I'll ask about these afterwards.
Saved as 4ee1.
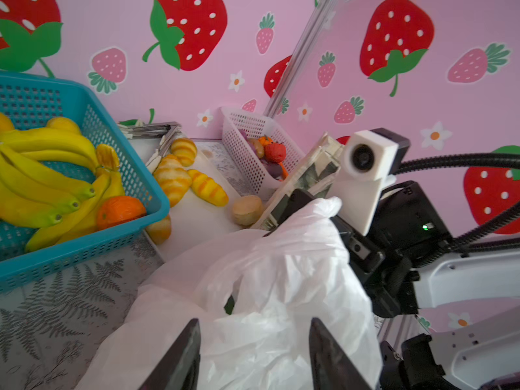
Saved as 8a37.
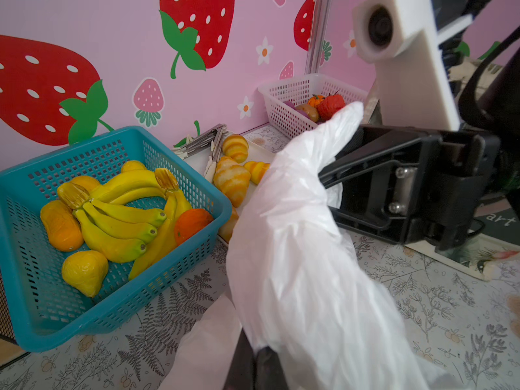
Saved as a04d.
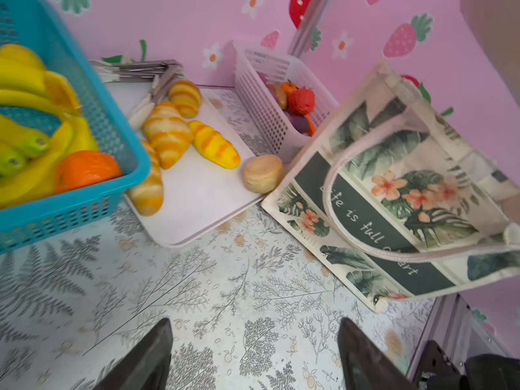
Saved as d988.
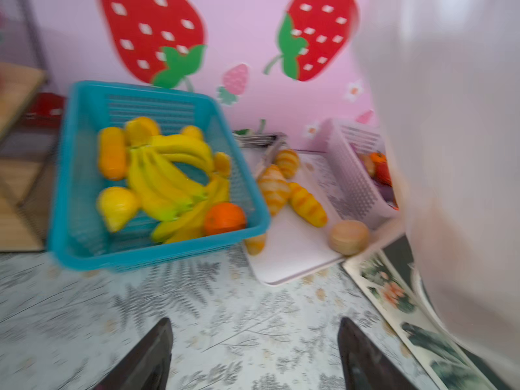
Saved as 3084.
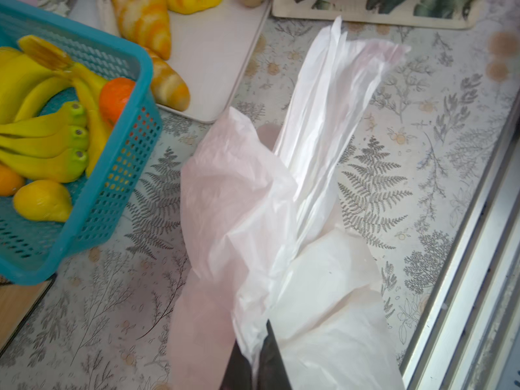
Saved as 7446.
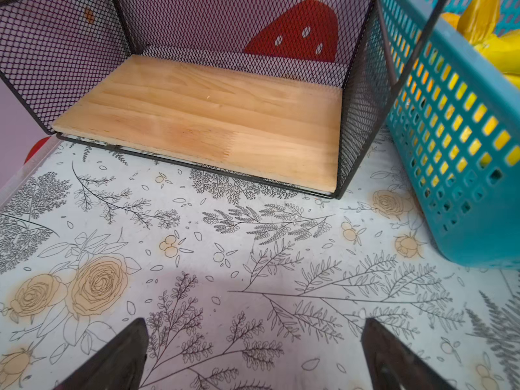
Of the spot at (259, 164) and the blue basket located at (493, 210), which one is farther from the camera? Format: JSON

{"value": "spot at (259, 164)"}

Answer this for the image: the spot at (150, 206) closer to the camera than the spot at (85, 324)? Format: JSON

{"value": false}

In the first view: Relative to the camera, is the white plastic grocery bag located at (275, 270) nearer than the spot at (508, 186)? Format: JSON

{"value": true}

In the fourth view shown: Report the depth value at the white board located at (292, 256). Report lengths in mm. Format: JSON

{"value_mm": 430}

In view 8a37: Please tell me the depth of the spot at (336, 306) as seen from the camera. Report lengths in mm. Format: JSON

{"value_mm": 65}

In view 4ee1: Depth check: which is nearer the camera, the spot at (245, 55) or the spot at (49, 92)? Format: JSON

{"value": "spot at (49, 92)"}

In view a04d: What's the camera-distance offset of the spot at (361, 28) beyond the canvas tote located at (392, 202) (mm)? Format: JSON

{"value_mm": 273}

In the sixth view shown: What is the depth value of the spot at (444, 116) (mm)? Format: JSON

{"value_mm": 154}

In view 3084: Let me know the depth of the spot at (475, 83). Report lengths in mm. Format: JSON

{"value_mm": 315}

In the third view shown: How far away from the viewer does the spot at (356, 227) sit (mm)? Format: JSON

{"value_mm": 333}

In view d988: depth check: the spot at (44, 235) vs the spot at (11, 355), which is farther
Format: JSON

{"value": "spot at (44, 235)"}

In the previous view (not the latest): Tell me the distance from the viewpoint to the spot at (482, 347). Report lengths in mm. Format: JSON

{"value_mm": 254}

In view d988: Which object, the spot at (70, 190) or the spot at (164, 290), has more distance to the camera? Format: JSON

{"value": "spot at (164, 290)"}

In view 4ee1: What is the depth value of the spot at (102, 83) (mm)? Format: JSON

{"value_mm": 479}

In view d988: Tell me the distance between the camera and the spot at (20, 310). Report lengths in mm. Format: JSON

{"value_mm": 255}

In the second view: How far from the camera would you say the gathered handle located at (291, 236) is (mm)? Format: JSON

{"value_mm": 76}

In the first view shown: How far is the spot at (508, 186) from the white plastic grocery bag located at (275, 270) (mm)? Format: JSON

{"value_mm": 660}

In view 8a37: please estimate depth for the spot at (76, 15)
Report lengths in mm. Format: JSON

{"value_mm": 367}

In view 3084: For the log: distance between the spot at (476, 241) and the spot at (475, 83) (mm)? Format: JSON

{"value_mm": 203}

